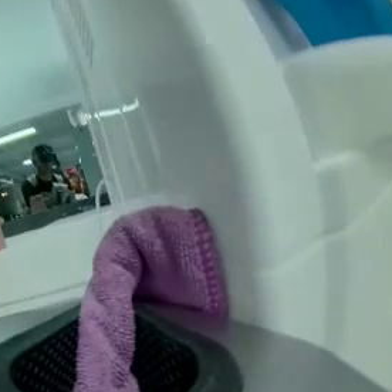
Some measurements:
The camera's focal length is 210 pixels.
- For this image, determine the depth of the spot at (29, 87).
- Approximately 536 mm.
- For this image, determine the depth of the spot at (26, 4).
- Approximately 503 mm.
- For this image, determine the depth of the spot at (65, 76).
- Approximately 601 mm.
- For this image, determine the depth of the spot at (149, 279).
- Approximately 98 mm.
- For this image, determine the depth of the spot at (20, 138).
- Approximately 612 mm.
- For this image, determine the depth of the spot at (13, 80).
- Approximately 505 mm.
